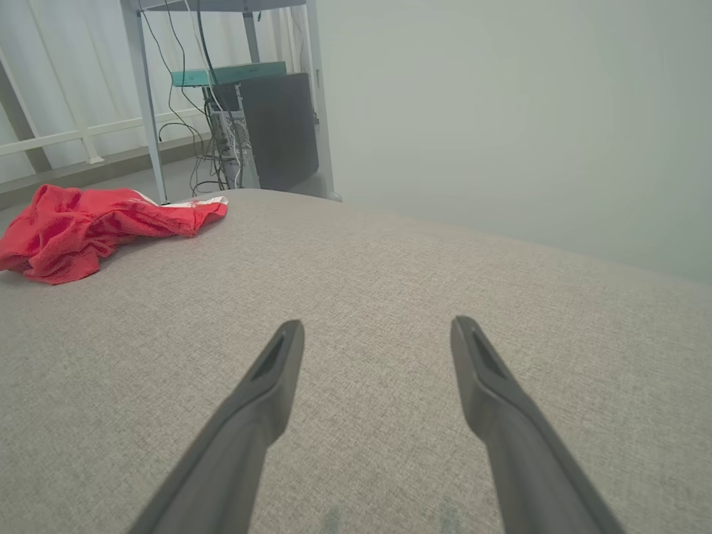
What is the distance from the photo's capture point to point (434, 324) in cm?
25.1

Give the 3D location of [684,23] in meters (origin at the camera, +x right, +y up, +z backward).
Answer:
(0.391, 0.290, -0.399)

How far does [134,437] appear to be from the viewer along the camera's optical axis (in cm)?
20.0

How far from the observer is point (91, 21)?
162.8cm

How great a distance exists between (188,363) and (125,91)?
2058 millimetres

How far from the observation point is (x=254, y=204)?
20.04 inches

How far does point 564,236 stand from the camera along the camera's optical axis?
596 millimetres

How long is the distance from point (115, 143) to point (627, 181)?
210.3 cm

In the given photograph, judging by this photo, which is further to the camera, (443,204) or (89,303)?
(443,204)

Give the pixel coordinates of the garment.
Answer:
[84, 226]

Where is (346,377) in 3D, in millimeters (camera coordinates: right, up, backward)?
(-5, -65, -216)

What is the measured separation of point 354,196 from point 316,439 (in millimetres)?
689

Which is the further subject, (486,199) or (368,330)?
(486,199)

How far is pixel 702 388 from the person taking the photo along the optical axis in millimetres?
187

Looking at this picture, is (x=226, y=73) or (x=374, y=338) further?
(x=226, y=73)

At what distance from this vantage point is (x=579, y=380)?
0.651ft

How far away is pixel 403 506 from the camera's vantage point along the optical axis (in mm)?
152

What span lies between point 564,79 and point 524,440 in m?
0.587
